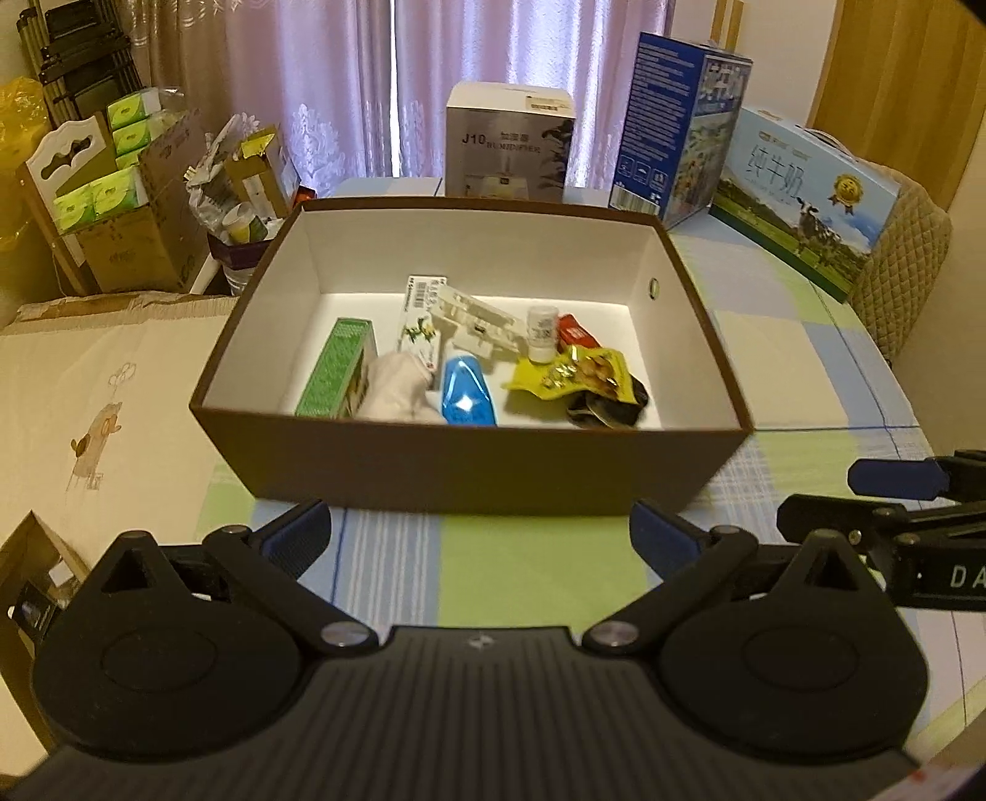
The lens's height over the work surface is 31.2 cm.
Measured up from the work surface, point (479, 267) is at 3.9 cm.
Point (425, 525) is 0.0 cm above the work surface.
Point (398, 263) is 4.1 cm above the work surface.
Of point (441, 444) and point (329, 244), point (441, 444) is higher.
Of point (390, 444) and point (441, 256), point (441, 256) is lower.
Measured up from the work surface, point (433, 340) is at 2.7 cm.
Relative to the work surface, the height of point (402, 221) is 9.1 cm.
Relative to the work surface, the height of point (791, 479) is 0.0 cm.
